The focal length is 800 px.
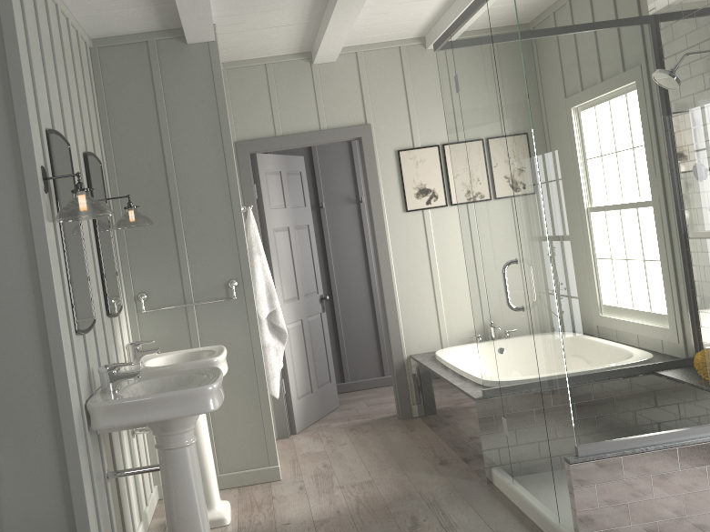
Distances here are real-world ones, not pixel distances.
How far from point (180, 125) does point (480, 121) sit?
192 cm

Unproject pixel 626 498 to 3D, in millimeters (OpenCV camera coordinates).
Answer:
(1025, 884, 3164)

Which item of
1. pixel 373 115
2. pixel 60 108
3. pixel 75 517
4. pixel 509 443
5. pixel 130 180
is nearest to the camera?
pixel 75 517

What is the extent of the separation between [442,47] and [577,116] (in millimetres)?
1206

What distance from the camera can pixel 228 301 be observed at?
15.8 ft

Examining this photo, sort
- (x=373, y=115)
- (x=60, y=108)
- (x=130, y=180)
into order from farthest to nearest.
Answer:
(x=373, y=115) → (x=130, y=180) → (x=60, y=108)

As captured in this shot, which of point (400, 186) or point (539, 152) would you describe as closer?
point (539, 152)

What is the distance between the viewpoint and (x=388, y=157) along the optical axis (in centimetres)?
596

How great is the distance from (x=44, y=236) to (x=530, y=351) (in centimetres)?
206

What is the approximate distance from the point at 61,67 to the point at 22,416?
1696 mm

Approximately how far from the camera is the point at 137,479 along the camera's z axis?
4172 millimetres

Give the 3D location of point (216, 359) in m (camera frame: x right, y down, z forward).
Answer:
(-0.70, 0.47, 4.04)

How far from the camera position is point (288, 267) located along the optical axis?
20.1 ft

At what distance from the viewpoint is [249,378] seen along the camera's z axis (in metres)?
4.84

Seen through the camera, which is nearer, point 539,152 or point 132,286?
point 539,152

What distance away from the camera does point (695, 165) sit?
3.21m

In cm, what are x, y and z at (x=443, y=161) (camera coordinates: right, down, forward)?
(65, -78, 602)

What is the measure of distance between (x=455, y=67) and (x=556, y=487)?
200 cm

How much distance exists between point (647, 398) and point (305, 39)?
134 inches

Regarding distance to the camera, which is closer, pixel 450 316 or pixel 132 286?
pixel 132 286

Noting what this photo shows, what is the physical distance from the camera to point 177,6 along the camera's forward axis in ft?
13.1

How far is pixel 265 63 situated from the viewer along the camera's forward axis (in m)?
5.81

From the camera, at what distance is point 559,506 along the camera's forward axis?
347 cm
